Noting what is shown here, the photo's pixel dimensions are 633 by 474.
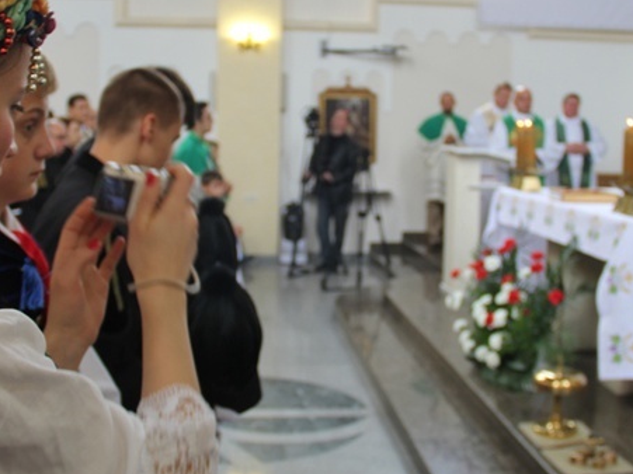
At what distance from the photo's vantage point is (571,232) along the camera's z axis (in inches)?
178

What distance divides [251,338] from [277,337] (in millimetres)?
4288

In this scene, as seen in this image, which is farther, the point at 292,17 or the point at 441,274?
the point at 292,17

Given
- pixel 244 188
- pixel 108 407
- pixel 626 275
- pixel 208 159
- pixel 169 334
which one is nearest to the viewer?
pixel 108 407

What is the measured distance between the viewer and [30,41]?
930 millimetres

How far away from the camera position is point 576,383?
362 cm

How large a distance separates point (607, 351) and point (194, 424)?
316 centimetres

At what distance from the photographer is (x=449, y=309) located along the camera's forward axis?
6.65 m

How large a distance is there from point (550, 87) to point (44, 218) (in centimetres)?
988

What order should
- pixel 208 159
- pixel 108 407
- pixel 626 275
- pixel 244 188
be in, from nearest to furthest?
pixel 108 407 → pixel 626 275 → pixel 208 159 → pixel 244 188

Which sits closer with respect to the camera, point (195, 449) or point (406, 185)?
point (195, 449)

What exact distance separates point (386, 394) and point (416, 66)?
271 inches

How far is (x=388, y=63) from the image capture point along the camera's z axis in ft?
35.3

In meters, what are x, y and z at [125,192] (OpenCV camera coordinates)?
(-0.23, -0.05, 1.04)

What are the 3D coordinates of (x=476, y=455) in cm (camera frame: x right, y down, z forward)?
(69, 94, 374)

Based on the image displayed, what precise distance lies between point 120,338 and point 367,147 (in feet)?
29.1

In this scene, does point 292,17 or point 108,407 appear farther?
point 292,17

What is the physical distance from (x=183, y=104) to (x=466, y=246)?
5.21 m

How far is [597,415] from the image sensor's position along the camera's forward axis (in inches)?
155

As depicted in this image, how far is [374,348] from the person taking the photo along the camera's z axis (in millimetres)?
5819

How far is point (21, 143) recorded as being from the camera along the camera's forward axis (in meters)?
1.71

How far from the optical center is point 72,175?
2.05 metres

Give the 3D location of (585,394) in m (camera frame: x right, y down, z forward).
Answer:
(1.33, 0.78, 4.27)
